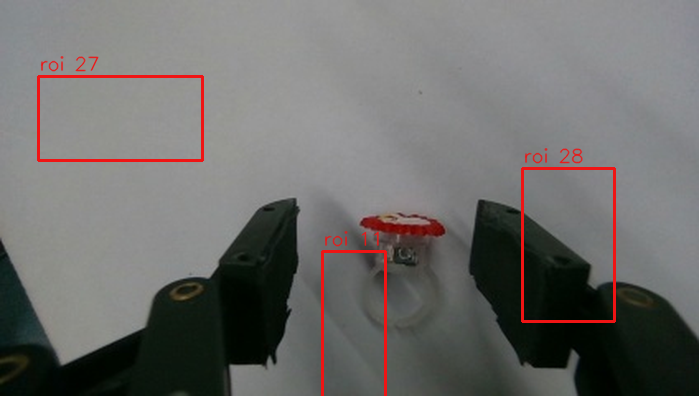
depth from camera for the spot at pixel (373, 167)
roughly 121 millimetres
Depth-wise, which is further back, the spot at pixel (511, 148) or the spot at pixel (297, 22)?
the spot at pixel (297, 22)
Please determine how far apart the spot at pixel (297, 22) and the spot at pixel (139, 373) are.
roughly 132 millimetres
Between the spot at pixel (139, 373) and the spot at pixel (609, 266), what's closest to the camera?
the spot at pixel (139, 373)
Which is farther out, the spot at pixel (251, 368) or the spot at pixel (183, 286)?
the spot at pixel (251, 368)
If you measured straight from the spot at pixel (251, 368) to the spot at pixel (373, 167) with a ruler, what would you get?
roughly 75 millimetres
